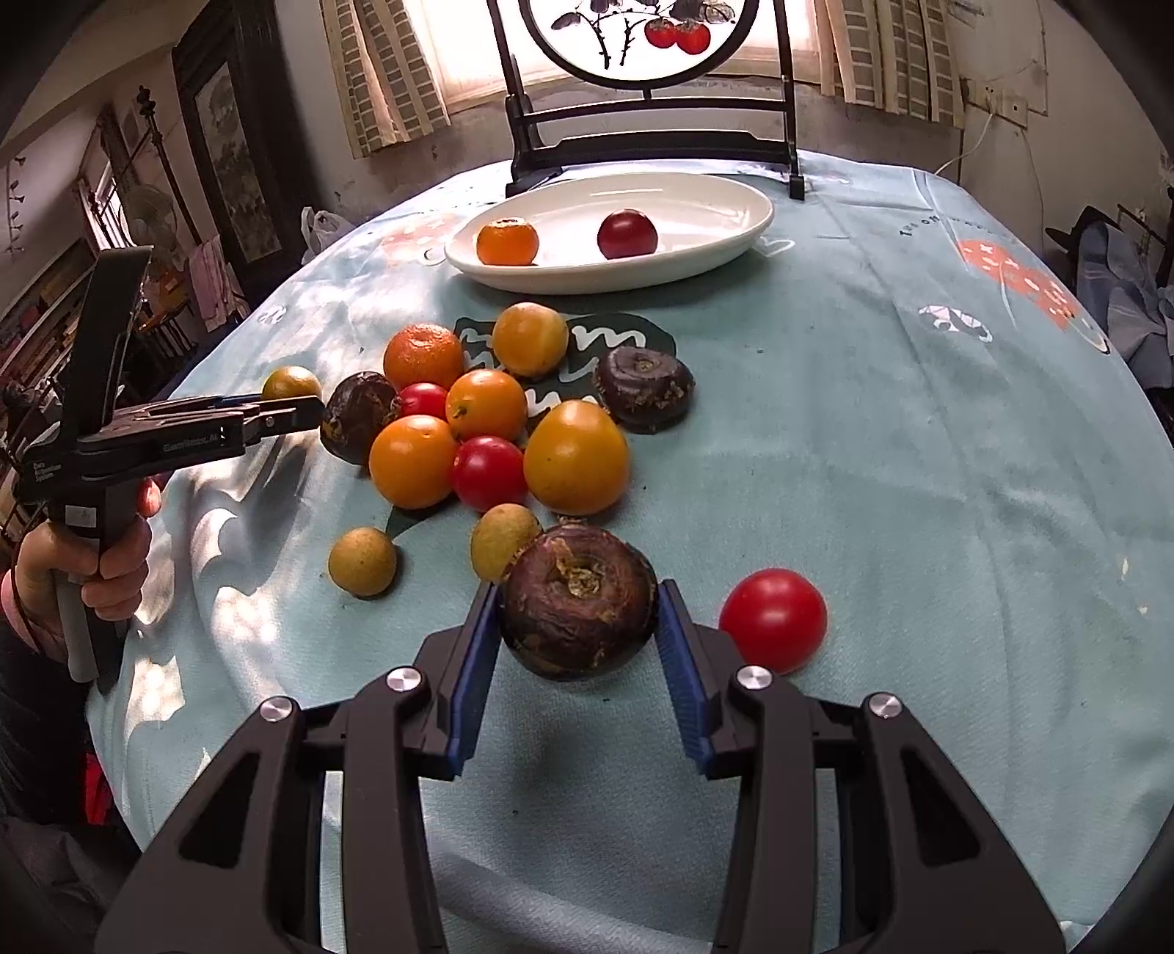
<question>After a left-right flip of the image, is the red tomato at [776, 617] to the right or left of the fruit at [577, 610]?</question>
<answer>Left.</answer>
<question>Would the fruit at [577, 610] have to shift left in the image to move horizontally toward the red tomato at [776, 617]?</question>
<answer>No.</answer>
